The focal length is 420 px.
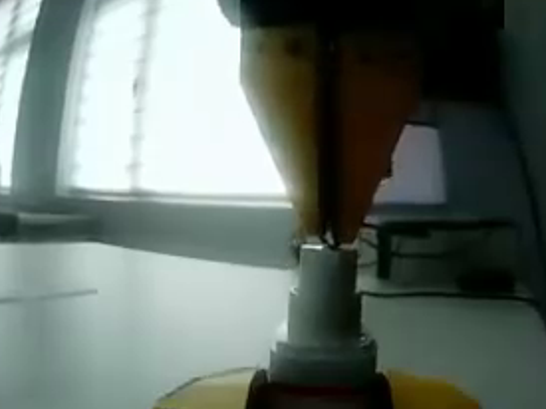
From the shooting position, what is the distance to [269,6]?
11.0 cm

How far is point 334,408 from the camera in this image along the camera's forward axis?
0.312ft

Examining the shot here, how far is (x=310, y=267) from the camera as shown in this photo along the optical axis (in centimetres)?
10.4

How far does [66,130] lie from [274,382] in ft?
8.126

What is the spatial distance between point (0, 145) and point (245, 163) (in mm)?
2279

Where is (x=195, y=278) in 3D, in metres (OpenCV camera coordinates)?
(-0.140, 0.134, 0.750)

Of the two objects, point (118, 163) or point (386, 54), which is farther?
point (118, 163)

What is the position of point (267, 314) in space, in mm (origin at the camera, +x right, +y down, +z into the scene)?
(-8, 135, 510)

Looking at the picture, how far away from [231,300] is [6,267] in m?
0.434

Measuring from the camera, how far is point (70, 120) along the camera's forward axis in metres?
2.229

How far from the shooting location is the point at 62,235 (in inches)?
71.10

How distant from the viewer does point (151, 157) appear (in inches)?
73.20

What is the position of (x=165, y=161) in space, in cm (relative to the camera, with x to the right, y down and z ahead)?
(-46.9, -18.4, 181.6)

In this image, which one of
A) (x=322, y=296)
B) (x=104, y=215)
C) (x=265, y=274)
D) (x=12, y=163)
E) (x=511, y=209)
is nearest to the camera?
(x=322, y=296)

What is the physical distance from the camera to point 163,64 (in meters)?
1.868

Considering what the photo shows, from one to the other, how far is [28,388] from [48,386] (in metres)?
0.015

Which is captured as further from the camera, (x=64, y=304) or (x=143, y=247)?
(x=143, y=247)

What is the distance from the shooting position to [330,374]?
0.094 m

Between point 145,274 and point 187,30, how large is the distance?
1414mm

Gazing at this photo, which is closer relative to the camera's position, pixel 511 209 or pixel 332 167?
pixel 332 167

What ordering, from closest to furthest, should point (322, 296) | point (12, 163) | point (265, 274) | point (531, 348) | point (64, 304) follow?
point (322, 296) < point (531, 348) < point (64, 304) < point (265, 274) < point (12, 163)

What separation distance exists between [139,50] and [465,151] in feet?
5.340

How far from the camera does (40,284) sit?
55.4cm
